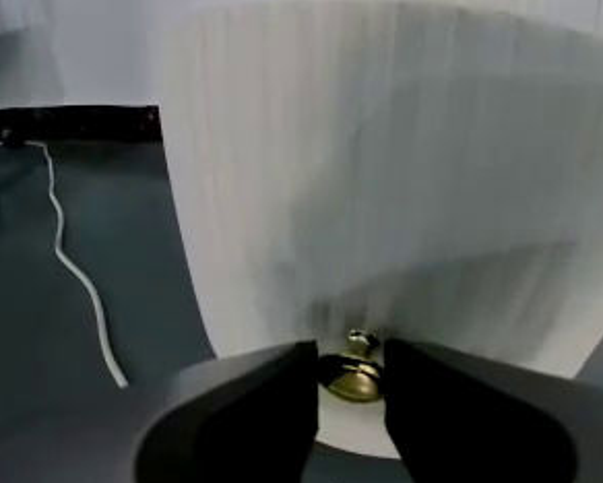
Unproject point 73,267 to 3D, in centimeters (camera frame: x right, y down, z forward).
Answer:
(-27.3, 3.7, 34.2)

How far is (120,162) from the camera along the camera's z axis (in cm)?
60.7

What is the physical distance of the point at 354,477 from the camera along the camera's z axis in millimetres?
176

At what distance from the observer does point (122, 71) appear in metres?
0.611

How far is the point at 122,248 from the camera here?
38.0cm

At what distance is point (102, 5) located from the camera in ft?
1.743

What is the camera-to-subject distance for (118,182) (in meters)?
0.533

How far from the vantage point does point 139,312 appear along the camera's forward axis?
0.983ft

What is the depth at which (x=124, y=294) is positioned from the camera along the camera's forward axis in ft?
1.046

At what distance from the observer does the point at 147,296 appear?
1.041ft
